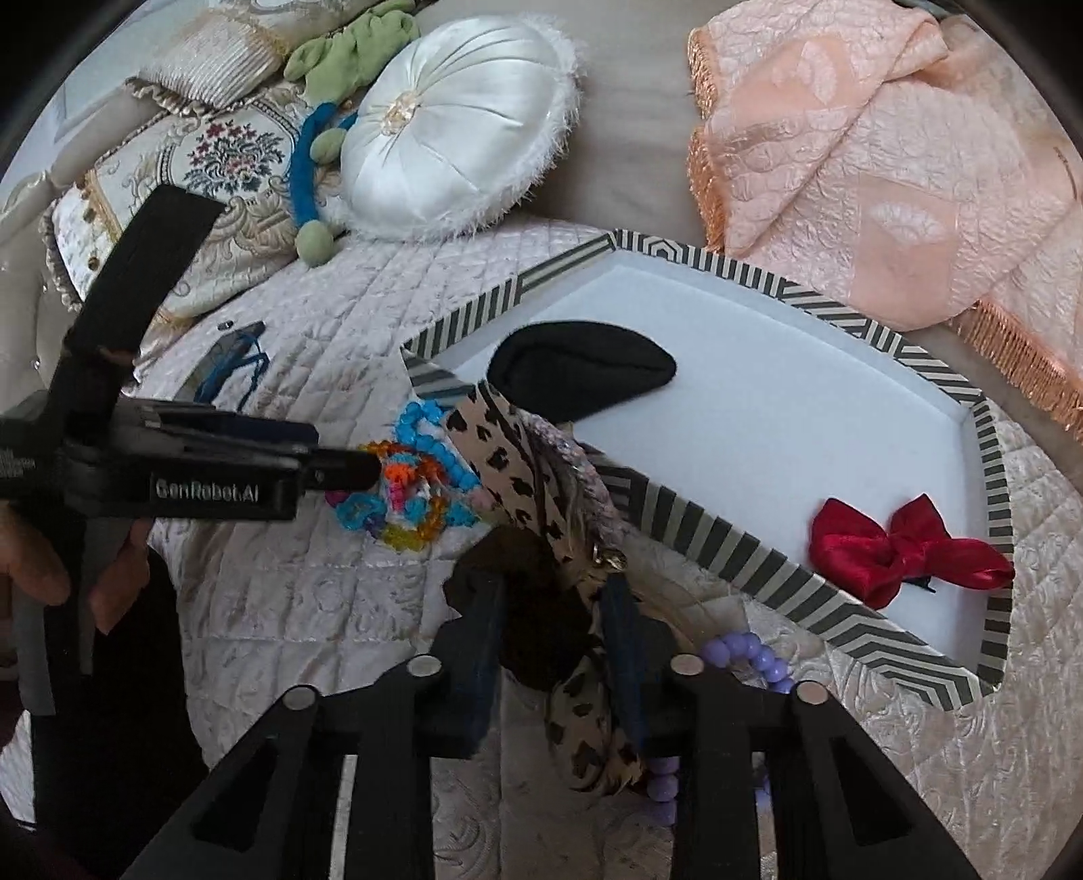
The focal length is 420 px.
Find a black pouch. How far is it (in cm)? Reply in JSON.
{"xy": [583, 373], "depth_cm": 19.5}
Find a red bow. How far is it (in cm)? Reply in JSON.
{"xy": [901, 549], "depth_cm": 12.8}
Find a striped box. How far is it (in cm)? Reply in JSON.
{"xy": [745, 542], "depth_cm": 12.6}
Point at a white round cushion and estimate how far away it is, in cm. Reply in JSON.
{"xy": [461, 129], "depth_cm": 32.8}
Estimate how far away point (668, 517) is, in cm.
14.8
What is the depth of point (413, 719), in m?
0.062
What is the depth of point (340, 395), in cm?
25.1
